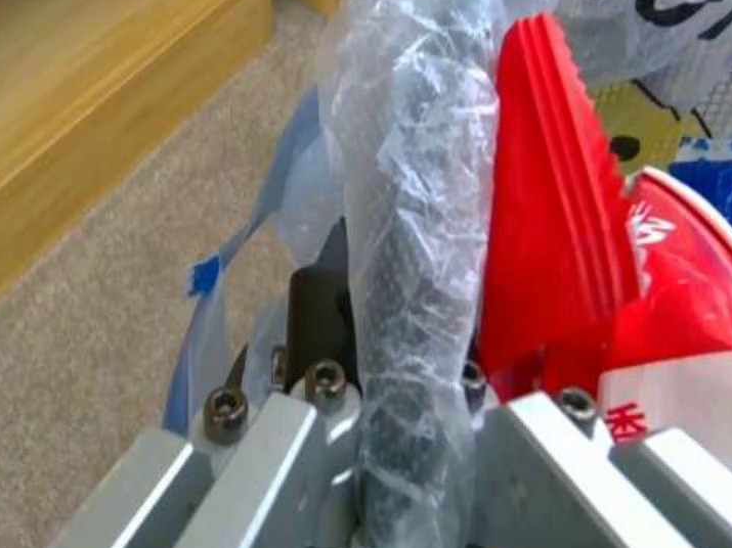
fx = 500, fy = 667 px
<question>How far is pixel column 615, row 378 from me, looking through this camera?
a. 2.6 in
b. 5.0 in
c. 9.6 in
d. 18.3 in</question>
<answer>b</answer>
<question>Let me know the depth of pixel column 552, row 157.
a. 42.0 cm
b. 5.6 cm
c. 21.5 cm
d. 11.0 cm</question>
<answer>d</answer>
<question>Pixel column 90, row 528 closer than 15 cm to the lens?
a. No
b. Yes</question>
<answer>b</answer>
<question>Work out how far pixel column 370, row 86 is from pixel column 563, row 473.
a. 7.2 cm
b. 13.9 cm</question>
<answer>a</answer>
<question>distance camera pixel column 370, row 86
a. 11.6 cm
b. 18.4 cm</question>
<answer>a</answer>
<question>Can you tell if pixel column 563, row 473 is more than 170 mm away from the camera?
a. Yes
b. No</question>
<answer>b</answer>
